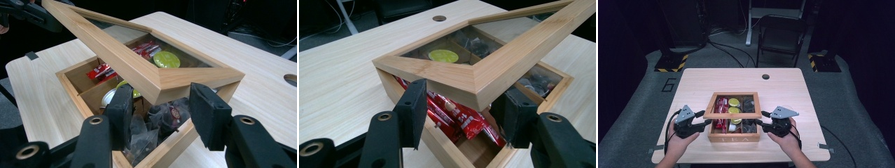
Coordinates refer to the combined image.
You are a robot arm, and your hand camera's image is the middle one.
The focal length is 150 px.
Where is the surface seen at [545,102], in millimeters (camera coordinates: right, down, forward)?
(135, 25, 207)

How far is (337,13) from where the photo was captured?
172.2cm

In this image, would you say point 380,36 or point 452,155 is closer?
point 452,155

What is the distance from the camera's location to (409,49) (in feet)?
0.903

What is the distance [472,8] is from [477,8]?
0.78 inches

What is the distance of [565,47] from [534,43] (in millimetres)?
428

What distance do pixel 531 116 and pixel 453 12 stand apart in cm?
58.7

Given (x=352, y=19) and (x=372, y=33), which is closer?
(x=372, y=33)

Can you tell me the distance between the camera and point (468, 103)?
8.7 cm

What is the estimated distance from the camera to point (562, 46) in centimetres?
43.2

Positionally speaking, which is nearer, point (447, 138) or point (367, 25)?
point (447, 138)

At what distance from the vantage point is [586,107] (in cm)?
29.1

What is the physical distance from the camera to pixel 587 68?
0.369 m

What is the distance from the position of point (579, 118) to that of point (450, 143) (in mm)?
260

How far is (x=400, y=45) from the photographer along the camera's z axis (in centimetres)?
42.6

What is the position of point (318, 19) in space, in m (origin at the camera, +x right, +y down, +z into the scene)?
(-1.243, -0.624, 1.452)

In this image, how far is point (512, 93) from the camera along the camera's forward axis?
8.4cm
